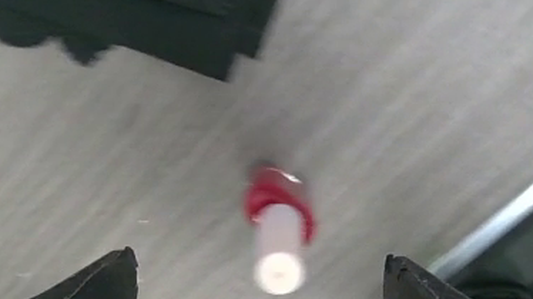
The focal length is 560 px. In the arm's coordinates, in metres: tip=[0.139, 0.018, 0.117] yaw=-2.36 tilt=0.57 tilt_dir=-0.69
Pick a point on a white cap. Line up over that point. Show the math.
White cap: pixel (278, 235)
Where the gripper would land: (268, 215)
Gap right in the image ≈ 0.004 m
Gap up in the image ≈ -0.003 m
Image right, in the arm's axes = (cos(yaw), sin(yaw)) = (cos(-2.36), sin(-2.36)) = (-0.710, -0.704)
Image up, in the arm's axes = (-sin(yaw), cos(yaw)) = (0.704, -0.710)
Move = gap right × image right + gap up × image up = 0.004 × (-0.710, -0.704) + (-0.003) × (0.704, -0.710) = (-0.005, -0.001) m
Goal = tip + move = (0.139, 0.018) + (-0.005, -0.001) = (0.134, 0.017) m
Distance to move = √((-0.005)² + (-0.001)²) = 0.005 m
Lined up before the move (within 0.02 m)? 0.005 < 0.02, so yes
